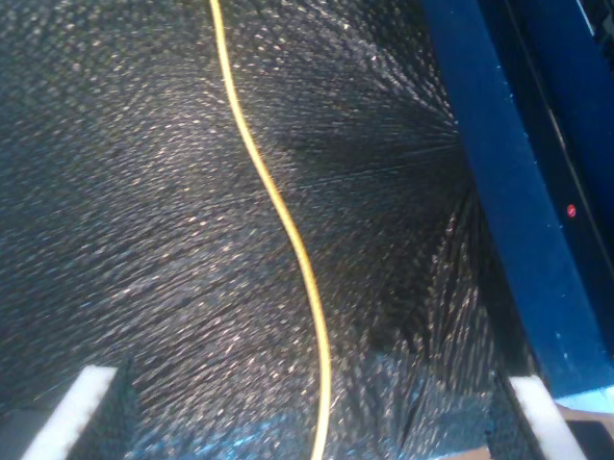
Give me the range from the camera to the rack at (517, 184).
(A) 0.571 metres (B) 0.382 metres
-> (A)
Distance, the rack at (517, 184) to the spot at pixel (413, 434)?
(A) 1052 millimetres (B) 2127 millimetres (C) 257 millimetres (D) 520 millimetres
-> (C)
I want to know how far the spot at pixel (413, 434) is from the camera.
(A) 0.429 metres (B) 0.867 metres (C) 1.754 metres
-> (A)
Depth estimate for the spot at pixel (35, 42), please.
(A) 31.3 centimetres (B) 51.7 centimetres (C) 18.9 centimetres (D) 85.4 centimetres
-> (B)
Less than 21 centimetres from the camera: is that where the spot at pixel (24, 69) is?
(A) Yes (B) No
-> (B)
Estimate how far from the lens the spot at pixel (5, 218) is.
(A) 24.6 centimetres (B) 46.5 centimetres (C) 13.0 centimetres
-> (B)
